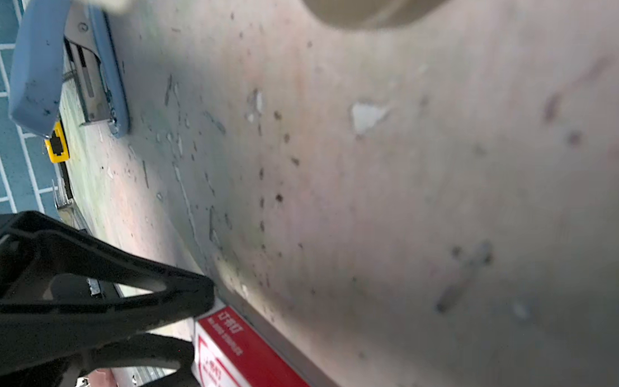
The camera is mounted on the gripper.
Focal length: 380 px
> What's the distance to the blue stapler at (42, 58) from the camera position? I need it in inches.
Roughly 5.6 inches
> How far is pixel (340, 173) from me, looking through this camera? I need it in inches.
Roughly 2.7 inches
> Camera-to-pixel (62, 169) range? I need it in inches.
Roughly 19.7 inches
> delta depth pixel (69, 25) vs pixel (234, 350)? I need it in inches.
Roughly 2.2 inches
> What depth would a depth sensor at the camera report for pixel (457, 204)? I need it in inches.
Roughly 2.1 inches
